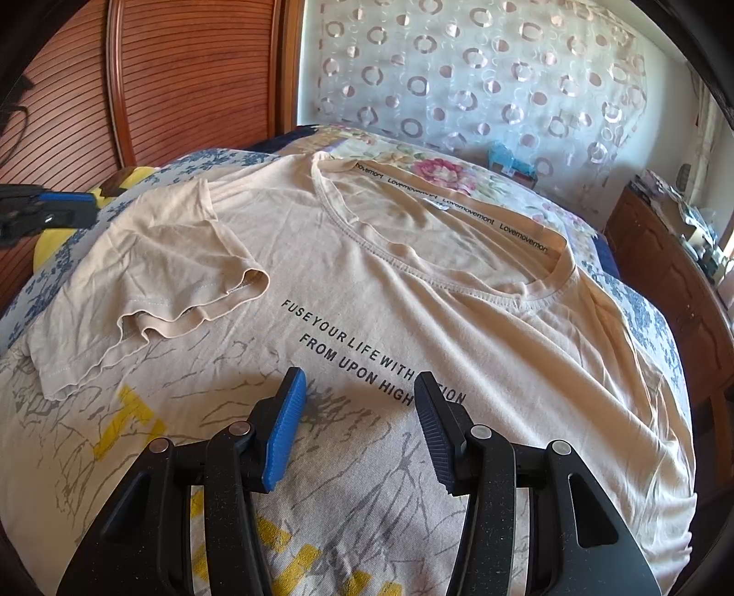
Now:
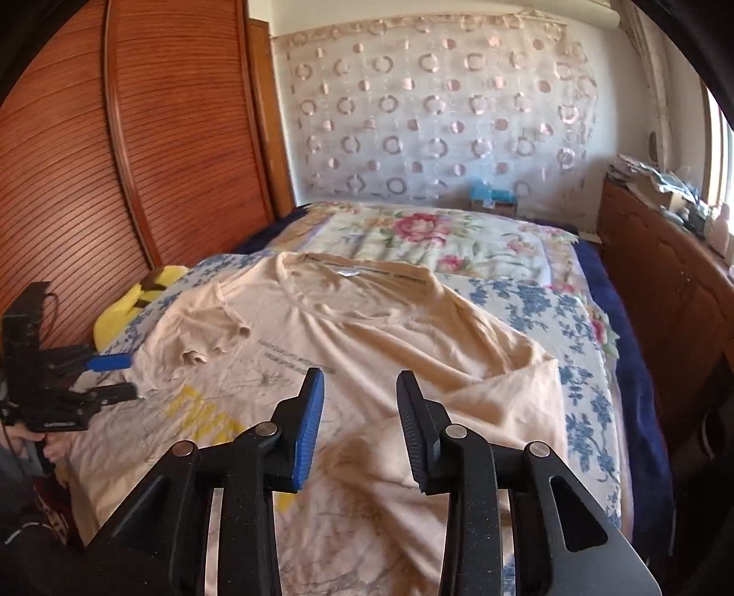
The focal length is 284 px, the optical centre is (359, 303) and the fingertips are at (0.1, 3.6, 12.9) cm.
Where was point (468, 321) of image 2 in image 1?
[612, 328]
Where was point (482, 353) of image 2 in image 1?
[625, 379]
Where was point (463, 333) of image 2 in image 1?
[605, 345]
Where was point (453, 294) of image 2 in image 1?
[592, 283]
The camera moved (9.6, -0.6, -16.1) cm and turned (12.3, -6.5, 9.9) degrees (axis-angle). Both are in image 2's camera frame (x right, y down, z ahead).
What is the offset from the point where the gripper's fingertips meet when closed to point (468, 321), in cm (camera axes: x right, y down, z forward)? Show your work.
Match in image 1: (612, 328)
Lens distortion: too large to triangulate
Estimated depth ≈ 28.5 cm
Right of the camera ≈ 11.5 cm
Down from the camera ≈ 1.8 cm
From the fingertips = (right, down, depth) − fingertips = (11.5, 1.8, 28.5) − (0.1, 3.6, 12.9) = (11.4, -1.8, 15.6) cm
Between the fingers? no
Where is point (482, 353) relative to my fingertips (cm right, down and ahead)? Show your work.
Match in image 1: (625, 379)
Lens distortion: too large to triangulate
Estimated depth ≈ 25.5 cm
Right of the camera ≈ 12.0 cm
Down from the camera ≈ 4.8 cm
From the fingertips = (right, down, depth) − fingertips = (12.0, 4.8, 25.5) − (0.1, 3.6, 12.9) = (11.9, 1.2, 12.6) cm
Between the fingers? no
